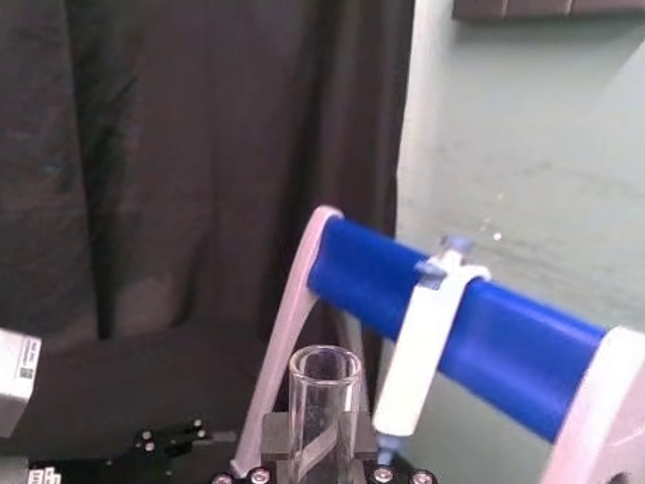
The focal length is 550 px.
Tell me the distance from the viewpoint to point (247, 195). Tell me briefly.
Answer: Maybe 83 cm.
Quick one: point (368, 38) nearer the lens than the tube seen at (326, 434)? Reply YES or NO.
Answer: NO.
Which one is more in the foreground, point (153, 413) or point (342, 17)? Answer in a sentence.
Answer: Point (153, 413) is closest.
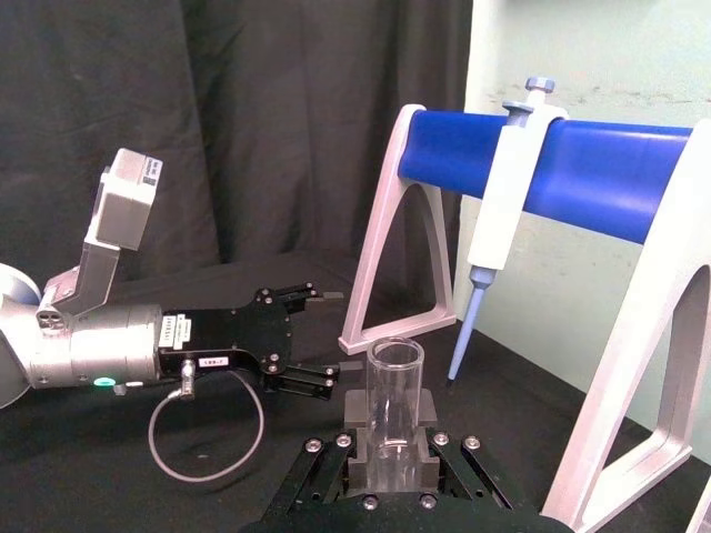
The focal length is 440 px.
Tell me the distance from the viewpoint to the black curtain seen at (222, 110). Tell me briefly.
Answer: Maybe 69 cm.
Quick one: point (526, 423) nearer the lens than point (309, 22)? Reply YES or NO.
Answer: YES.
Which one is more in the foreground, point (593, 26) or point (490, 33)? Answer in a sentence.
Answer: Point (593, 26) is closest.
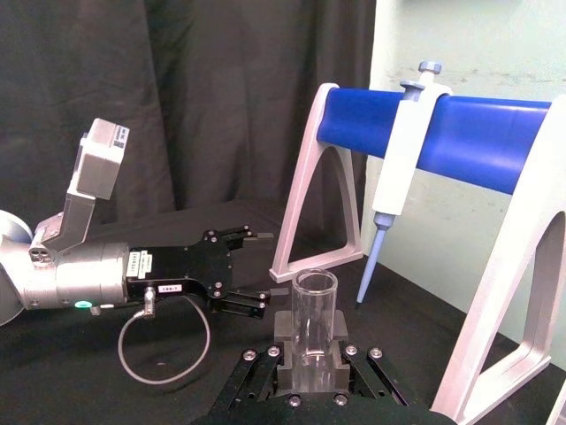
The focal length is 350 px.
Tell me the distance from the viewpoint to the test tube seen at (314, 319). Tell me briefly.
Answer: Maybe 14 cm.
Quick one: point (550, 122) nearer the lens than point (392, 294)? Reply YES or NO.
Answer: YES.
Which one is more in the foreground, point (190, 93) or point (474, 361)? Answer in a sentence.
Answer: Point (474, 361) is closest.
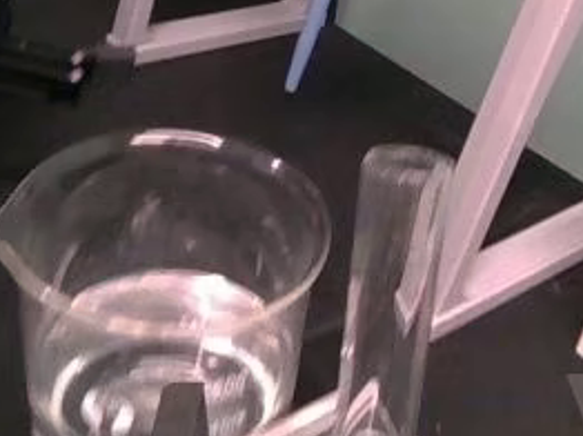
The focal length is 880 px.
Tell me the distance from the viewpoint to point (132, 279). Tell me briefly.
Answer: Maybe 32 cm.
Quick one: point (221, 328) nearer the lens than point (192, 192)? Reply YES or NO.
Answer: YES.
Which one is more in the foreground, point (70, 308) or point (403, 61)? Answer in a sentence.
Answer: Point (70, 308) is closest.
